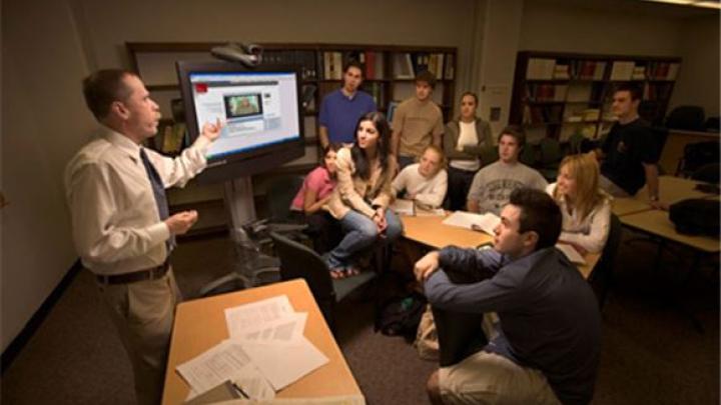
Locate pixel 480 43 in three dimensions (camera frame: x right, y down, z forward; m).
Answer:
(1.56, -2.08, 4.45)

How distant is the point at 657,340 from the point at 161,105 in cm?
447

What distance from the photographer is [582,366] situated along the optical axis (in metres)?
1.22

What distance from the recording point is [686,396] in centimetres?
183

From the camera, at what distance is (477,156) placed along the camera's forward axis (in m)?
3.17

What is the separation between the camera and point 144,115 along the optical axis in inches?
50.1

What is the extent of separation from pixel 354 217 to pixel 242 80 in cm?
109

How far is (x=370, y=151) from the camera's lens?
2.43 meters

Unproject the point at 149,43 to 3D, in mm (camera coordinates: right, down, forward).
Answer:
(-1891, -1428, 3057)

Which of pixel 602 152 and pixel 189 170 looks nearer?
pixel 189 170

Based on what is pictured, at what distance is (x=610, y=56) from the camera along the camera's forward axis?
5.31 m

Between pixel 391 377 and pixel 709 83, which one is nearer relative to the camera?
pixel 391 377

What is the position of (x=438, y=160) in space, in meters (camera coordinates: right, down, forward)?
(0.57, -0.31, 2.51)

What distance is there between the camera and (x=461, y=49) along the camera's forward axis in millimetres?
4559

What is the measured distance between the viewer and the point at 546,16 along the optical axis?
507 cm

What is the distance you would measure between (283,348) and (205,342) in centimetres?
28

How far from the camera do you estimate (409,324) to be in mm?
2203

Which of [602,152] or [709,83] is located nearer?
[602,152]

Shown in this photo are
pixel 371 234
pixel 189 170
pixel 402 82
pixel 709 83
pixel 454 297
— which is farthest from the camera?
pixel 709 83

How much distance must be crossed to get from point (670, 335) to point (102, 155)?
3299mm

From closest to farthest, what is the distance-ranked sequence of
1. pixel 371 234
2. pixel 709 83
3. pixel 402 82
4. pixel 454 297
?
pixel 454 297, pixel 371 234, pixel 402 82, pixel 709 83

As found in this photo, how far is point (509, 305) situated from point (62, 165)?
362 cm

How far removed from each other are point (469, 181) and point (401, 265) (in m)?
0.99
